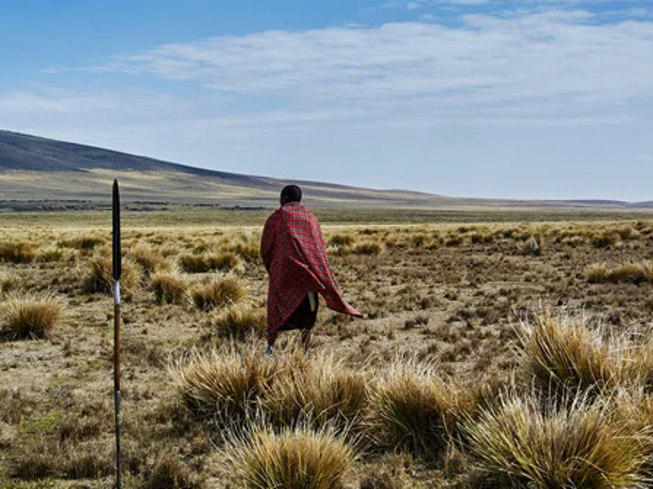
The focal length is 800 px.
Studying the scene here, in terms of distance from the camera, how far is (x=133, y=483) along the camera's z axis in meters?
5.83

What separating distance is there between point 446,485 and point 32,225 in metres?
75.1

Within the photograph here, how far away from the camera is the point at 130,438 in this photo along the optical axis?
6883mm

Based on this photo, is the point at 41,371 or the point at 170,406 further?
the point at 41,371

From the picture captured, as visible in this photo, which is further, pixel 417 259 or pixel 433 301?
pixel 417 259

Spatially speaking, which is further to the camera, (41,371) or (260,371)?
(41,371)

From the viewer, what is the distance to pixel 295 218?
865cm

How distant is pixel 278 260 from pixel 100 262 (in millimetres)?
10900

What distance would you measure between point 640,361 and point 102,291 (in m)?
13.8

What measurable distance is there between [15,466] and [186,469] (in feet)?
4.74

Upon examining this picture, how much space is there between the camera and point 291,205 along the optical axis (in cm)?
881

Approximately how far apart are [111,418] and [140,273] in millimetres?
12877

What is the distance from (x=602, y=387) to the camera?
6575 mm

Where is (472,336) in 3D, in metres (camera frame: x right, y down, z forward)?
(2.20, 1.38, 11.93)

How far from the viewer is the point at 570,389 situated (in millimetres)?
6687

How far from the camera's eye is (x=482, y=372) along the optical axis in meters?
9.18

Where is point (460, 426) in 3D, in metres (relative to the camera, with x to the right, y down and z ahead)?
(1.08, 1.47, 6.37)

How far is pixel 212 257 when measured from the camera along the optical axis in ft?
76.6

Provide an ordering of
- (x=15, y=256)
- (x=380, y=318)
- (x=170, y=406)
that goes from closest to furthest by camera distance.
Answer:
(x=170, y=406)
(x=380, y=318)
(x=15, y=256)

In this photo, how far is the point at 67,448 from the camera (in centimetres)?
654

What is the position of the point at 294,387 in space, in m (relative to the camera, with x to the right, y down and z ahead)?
(-0.28, 1.27, 7.05)

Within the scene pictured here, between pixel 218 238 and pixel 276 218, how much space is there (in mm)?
27890

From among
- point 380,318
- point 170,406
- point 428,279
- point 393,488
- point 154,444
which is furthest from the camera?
point 428,279
